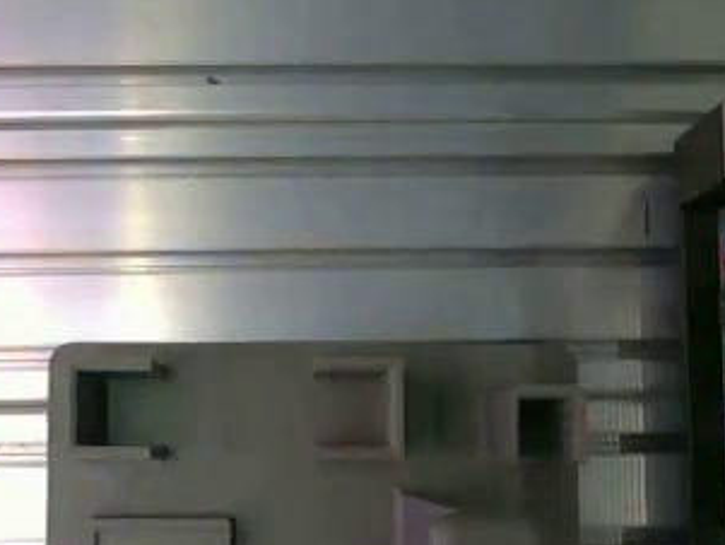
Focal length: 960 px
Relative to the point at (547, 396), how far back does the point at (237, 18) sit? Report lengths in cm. 6.0 centimeters
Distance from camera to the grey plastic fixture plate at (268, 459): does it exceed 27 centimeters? Yes
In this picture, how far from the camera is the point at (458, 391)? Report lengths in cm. 39.5 centimeters
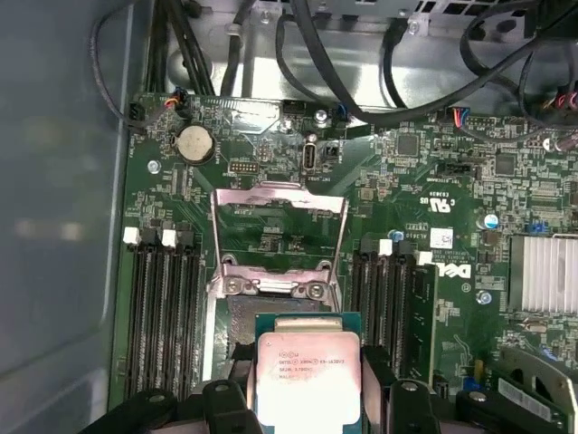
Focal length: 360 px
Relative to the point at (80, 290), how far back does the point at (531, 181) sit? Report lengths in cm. 3.7 centimeters
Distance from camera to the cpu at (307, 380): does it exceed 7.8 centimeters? Yes
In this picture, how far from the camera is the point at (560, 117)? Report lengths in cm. 20.6 centimeters
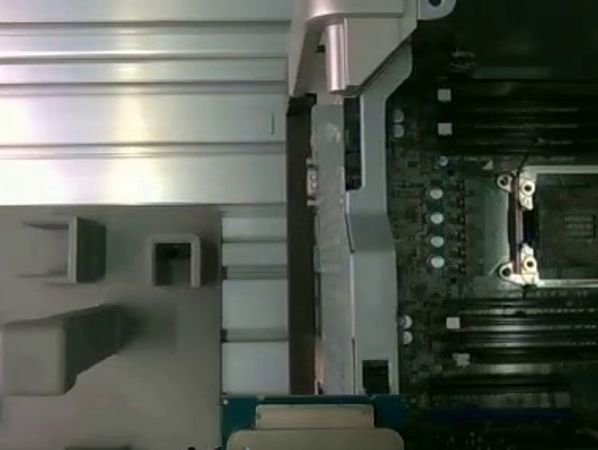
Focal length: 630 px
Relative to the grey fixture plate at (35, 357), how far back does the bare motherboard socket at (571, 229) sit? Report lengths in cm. 14.6 centimeters
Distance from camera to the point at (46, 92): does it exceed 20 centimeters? Yes
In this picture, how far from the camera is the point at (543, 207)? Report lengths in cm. 38.8 centimeters
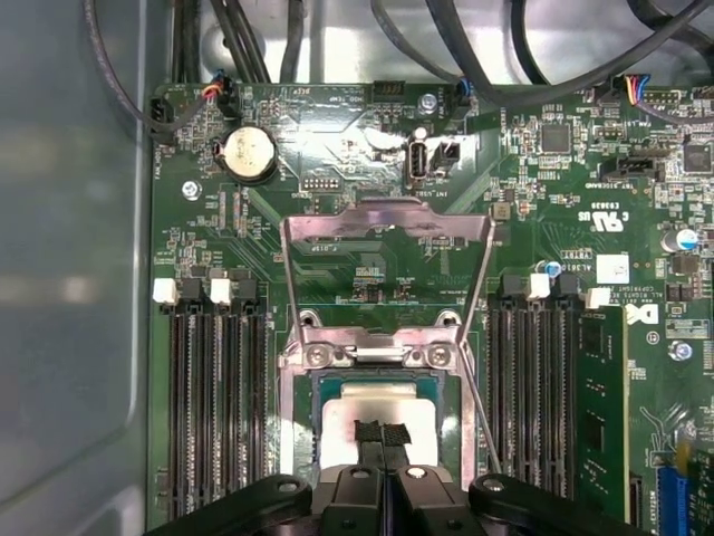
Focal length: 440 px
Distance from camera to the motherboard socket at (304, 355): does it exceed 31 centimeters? No
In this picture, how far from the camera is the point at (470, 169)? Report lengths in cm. 17.8 centimeters
